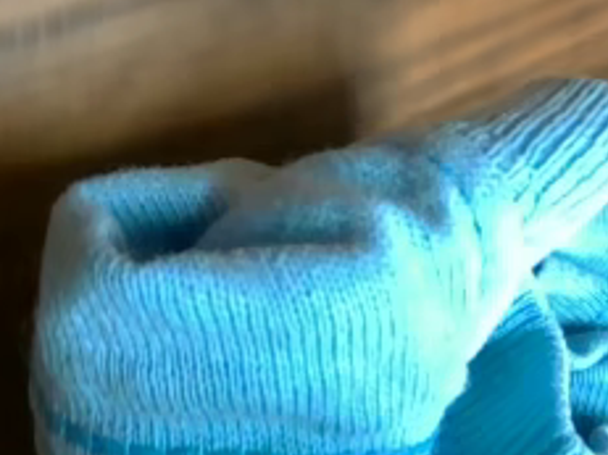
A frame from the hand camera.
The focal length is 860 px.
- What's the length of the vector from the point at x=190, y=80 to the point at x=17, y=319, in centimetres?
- Around 3 cm.
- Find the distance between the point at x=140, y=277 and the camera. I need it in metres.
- 0.06 m.
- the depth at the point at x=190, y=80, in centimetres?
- I'd estimate 8 cm.
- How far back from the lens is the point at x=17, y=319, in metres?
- 0.08 m, roughly.
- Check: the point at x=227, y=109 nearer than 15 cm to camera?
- yes
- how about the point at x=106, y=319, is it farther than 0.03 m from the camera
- yes
